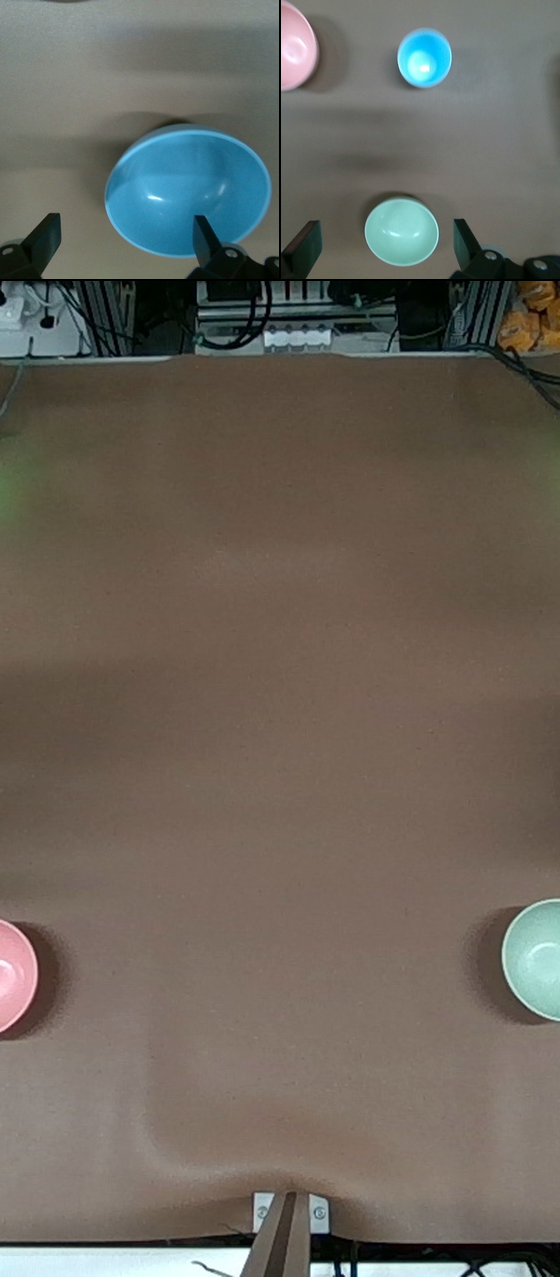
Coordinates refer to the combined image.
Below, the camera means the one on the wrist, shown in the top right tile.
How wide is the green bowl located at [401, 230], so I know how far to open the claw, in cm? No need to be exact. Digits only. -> 13
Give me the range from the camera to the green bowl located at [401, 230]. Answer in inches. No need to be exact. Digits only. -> 18
